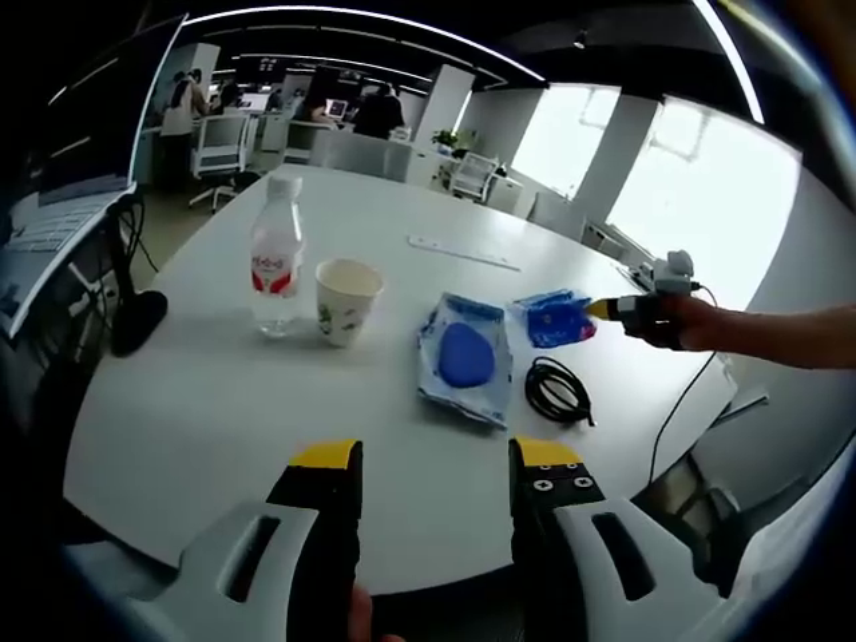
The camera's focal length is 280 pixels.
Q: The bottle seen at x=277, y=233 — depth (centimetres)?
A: 21.2
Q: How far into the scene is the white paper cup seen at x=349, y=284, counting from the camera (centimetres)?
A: 30.3
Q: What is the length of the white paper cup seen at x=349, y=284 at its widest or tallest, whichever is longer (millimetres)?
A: 93
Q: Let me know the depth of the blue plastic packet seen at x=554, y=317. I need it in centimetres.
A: 39.8
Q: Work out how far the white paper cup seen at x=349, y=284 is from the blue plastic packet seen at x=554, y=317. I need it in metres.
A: 0.291
